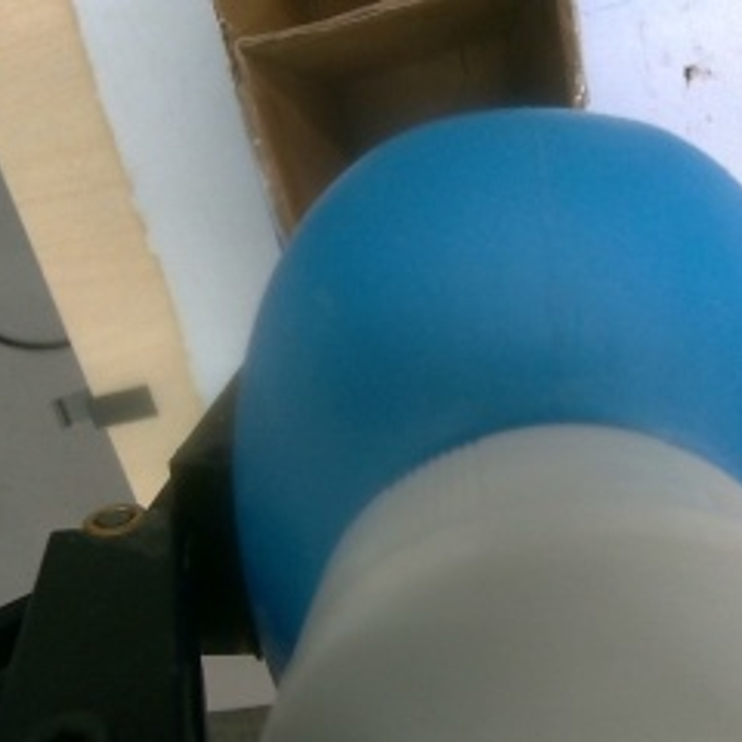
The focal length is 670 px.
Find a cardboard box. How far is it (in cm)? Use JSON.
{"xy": [397, 85], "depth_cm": 35.0}
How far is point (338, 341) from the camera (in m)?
0.084
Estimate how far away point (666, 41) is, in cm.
33.6
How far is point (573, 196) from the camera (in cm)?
8.4
